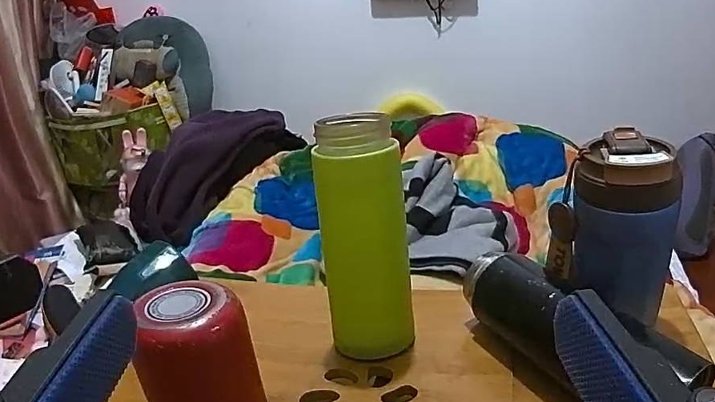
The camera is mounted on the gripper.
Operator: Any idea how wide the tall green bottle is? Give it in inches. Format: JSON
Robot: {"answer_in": 2.4}
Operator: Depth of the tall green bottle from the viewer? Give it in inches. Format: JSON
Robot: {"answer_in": 12.9}
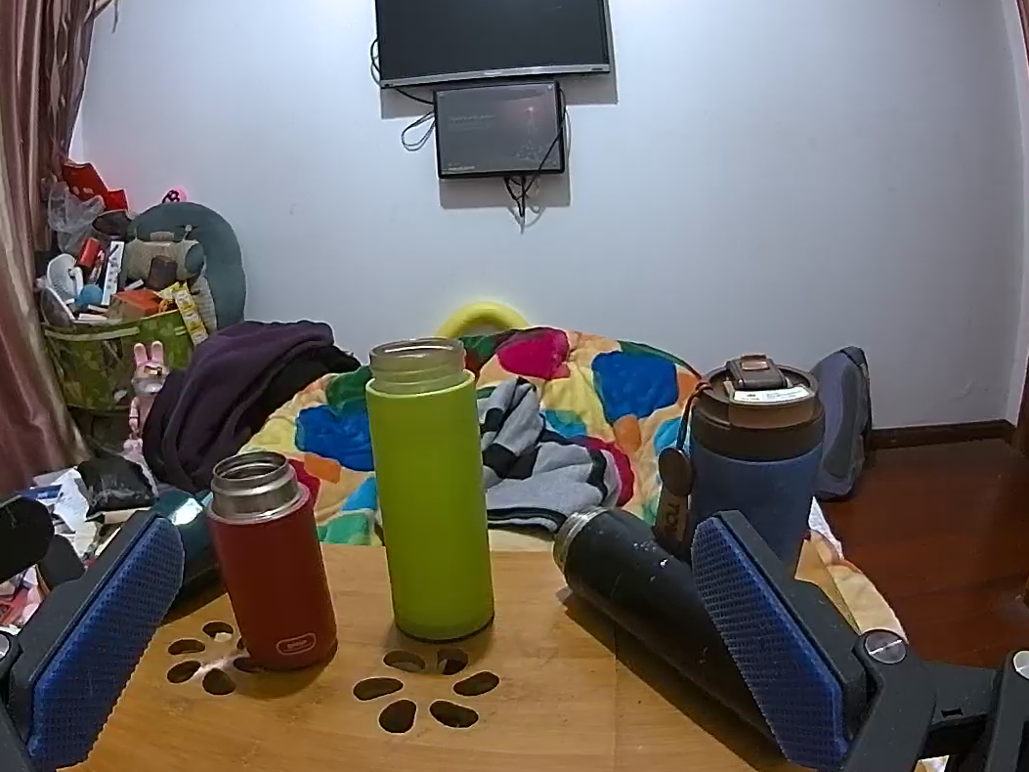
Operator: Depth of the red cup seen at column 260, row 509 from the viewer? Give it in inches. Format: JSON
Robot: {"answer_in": 12.0}
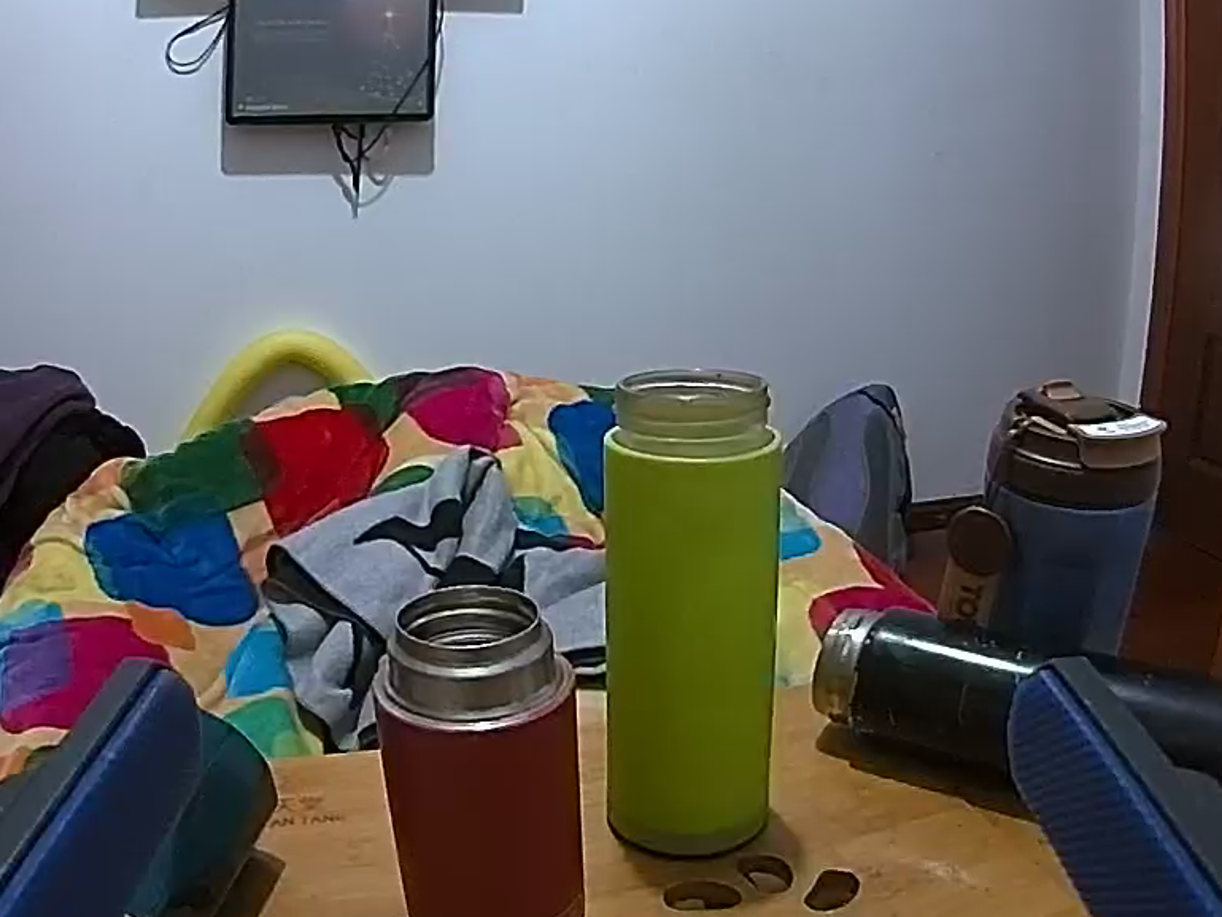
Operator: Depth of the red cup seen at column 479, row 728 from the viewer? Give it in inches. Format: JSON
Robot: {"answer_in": 10.1}
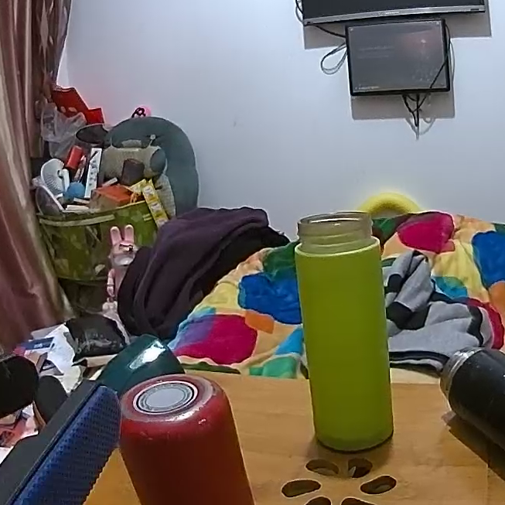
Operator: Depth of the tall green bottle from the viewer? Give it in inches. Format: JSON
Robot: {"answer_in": 12.8}
